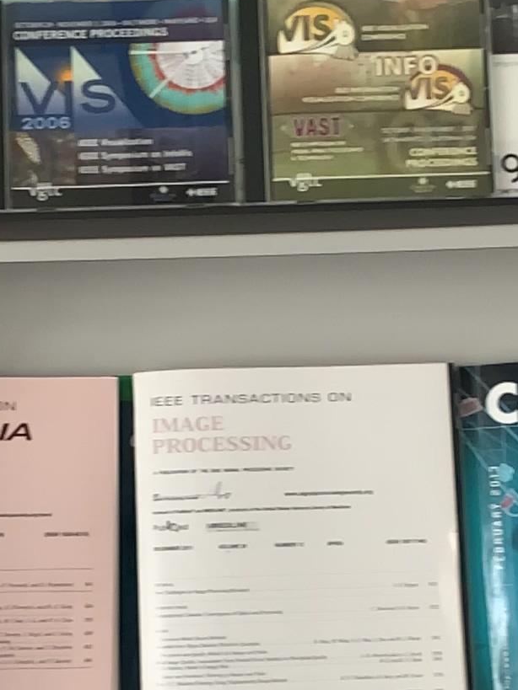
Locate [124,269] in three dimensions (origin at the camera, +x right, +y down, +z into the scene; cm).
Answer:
(-9, -5, 92)

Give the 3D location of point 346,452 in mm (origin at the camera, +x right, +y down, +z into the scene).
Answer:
(56, 69, 866)

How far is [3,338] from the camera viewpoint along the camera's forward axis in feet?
2.97

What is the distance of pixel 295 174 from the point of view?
2.49ft

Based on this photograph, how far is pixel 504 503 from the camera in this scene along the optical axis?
871mm

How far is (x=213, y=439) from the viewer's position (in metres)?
0.86

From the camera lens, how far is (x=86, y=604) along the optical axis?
0.85 metres

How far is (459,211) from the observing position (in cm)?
77

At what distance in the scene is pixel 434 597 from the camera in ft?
2.78

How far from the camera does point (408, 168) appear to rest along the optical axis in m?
0.76

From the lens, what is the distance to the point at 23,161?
761 millimetres

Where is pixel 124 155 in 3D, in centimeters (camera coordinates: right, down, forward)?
(-8, -11, 76)
